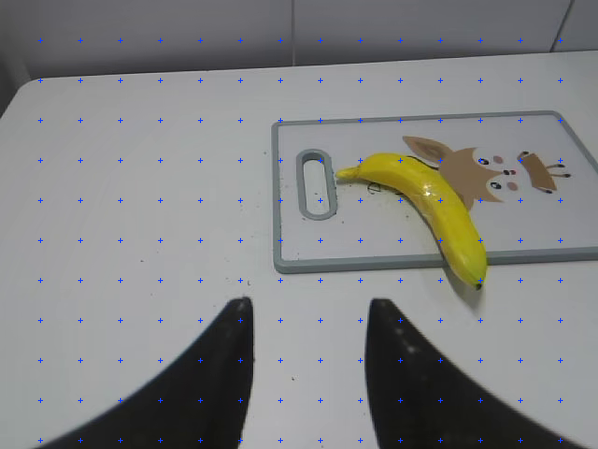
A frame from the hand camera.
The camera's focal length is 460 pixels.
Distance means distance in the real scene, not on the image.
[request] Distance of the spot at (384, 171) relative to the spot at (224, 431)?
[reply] ~41.9 centimetres
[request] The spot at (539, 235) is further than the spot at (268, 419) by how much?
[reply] ~11.2 centimetres
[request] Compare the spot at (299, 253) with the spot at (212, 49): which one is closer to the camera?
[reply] the spot at (299, 253)
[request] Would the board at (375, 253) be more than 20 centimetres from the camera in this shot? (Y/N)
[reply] Y
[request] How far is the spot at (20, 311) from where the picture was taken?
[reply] ~41.0 centimetres
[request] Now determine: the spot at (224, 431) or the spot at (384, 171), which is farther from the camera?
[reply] the spot at (384, 171)
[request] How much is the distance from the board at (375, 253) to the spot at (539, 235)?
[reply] ~16.6 centimetres
